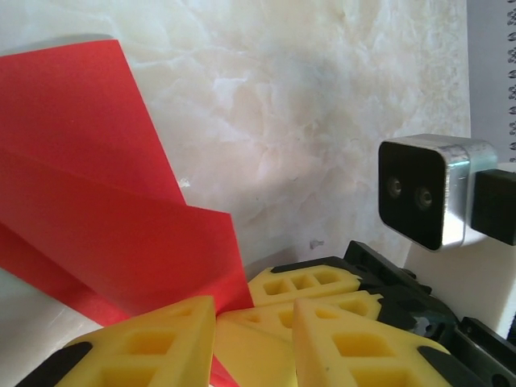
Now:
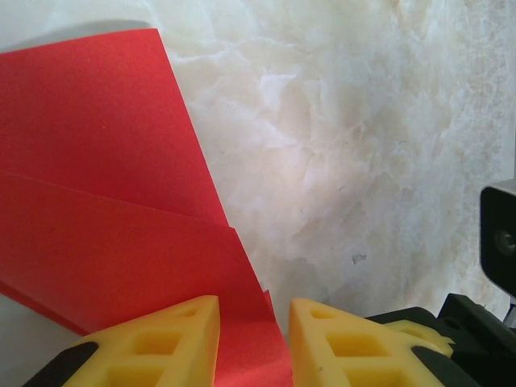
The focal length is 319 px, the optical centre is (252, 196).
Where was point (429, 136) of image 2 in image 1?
[382, 135]
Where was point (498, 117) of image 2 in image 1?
[453, 120]
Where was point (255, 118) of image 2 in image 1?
[210, 116]
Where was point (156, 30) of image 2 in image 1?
[116, 40]
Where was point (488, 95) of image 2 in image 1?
[441, 99]
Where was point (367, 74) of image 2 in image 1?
[316, 78]
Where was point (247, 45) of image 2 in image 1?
[200, 53]
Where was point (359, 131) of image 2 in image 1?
[311, 128]
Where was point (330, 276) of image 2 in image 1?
[288, 258]
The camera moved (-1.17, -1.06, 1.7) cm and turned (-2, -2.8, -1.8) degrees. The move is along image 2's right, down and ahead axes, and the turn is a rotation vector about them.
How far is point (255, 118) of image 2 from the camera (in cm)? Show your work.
In image 1: (210, 116)
Lens distortion: small
With the camera's turn undone = (210, 116) rotated by (2, 2.8, 1.8) degrees = (228, 103)
Disparity in x = 228 − 255 = -27 px
Pixels from centre = 228 − 252 = -24 px
Depth = (focal length × move right − pixels from centre × move ahead) / disparity = (319 × (-1.17) − (-24) × 1.7) / (-27) = (-373.23 − (-40.8)) / (-27) = -332.43 / (-27) = 12.3 cm
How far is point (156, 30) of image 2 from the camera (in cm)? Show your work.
In image 1: (116, 40)
Lens distortion: small
With the camera's turn undone = (116, 40) rotated by (2, 2.8, 1.8) degrees = (137, 25)
Disparity in x = 137 − 156 = -19 px
Pixels from centre = 137 − 252 = -115 px
Depth = (focal length × move right − pixels from centre × move ahead) / disparity = (319 × (-1.17) − (-115) × 1.7) / (-19) = (-373.23 − (-195.5)) / (-19) = -177.73 / (-19) = 9.4 cm
